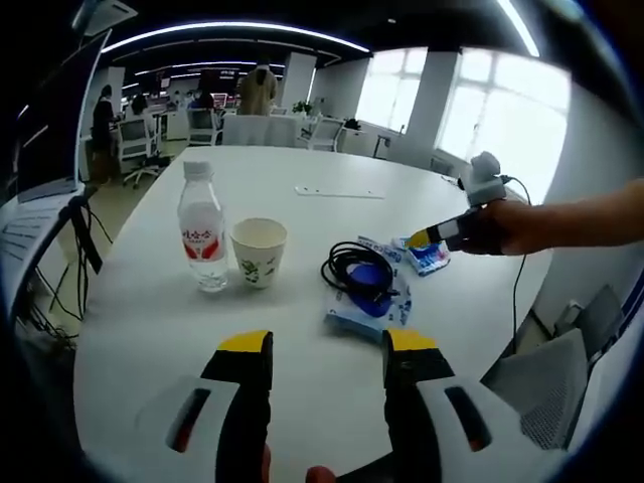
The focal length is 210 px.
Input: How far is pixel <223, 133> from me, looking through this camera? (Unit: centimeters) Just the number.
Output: 95.2
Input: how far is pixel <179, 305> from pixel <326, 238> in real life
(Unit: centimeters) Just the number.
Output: 28.9
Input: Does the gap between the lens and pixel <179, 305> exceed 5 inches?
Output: Yep
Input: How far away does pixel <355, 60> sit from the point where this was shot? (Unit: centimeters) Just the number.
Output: 385.5
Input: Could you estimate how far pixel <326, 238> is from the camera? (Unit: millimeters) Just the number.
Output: 417
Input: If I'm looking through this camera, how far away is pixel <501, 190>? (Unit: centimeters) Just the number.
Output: 22.0
